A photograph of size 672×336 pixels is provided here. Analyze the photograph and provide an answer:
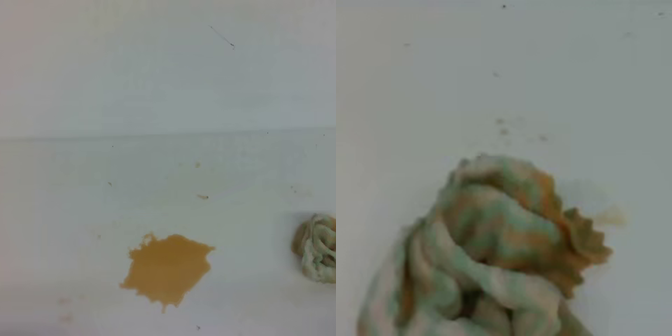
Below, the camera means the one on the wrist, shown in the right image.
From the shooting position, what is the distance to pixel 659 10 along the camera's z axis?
0.550m

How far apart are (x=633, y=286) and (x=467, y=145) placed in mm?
132

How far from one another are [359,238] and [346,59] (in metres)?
0.157

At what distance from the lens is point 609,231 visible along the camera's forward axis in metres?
0.390

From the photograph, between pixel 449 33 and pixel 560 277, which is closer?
pixel 560 277

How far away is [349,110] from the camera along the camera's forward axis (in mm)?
478

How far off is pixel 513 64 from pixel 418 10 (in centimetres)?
9.0

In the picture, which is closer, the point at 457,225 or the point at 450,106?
the point at 457,225

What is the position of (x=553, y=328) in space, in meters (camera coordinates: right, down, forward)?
(0.018, 0.060, 0.316)

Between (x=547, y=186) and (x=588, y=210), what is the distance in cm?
3.2

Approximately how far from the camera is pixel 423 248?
0.339m

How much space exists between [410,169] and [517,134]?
6.0 centimetres

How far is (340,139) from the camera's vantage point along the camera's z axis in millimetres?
457

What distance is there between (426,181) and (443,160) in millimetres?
18

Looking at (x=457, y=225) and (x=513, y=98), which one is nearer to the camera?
(x=457, y=225)

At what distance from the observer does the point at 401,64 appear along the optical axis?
1.686 ft

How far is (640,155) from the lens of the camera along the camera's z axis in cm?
43.3

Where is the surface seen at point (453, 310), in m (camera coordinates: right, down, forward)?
(-0.019, 0.054, 0.327)

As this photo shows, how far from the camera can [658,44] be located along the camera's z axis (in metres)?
0.517

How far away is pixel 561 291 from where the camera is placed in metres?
0.356

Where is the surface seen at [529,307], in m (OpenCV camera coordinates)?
(0.009, 0.052, 0.319)
